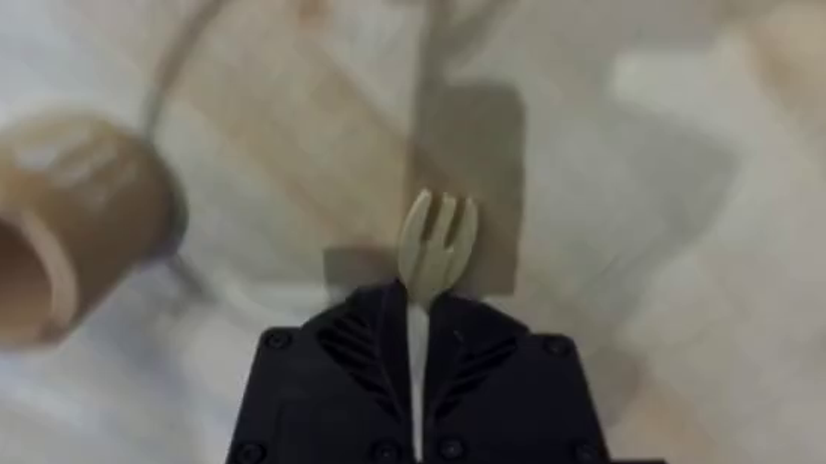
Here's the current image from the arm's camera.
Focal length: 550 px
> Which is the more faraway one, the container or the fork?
The fork, I'd say.
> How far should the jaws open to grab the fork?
I'd say 1.0 inches.
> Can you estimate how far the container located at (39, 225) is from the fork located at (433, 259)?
approx 4.8 inches
